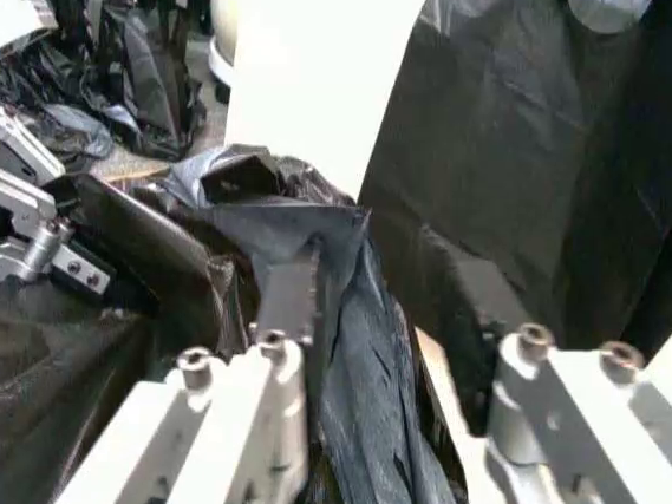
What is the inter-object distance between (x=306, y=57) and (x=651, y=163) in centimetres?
49.1

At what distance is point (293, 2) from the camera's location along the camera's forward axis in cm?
64.3

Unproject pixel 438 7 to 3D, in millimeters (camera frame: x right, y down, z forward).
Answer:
(103, -184, 385)

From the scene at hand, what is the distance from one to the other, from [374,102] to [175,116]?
1.976ft

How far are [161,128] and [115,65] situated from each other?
14.6 centimetres

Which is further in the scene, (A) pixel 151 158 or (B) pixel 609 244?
(A) pixel 151 158

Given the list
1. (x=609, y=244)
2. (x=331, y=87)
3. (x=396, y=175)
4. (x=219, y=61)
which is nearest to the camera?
(x=609, y=244)

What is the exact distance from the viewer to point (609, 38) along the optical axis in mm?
321

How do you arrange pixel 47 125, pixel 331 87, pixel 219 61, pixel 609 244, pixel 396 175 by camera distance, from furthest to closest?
pixel 219 61, pixel 47 125, pixel 331 87, pixel 396 175, pixel 609 244

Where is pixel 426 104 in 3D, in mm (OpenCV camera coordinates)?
(98, -119, 415)

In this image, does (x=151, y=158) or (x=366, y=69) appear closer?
(x=366, y=69)

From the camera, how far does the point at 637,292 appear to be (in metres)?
0.315

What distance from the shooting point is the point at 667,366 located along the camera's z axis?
0.359 m

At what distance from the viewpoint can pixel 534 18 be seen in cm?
34.7

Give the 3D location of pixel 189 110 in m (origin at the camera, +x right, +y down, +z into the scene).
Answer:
(-0.392, -0.284, 1.020)

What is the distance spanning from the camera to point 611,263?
33.4 centimetres

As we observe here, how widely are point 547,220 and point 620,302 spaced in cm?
8.2

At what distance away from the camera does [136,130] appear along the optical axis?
0.881 m

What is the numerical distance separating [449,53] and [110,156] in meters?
0.786

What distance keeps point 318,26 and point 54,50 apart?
704 millimetres

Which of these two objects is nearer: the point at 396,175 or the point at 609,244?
the point at 609,244

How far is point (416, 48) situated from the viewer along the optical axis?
403 mm

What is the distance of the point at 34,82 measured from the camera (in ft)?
2.817
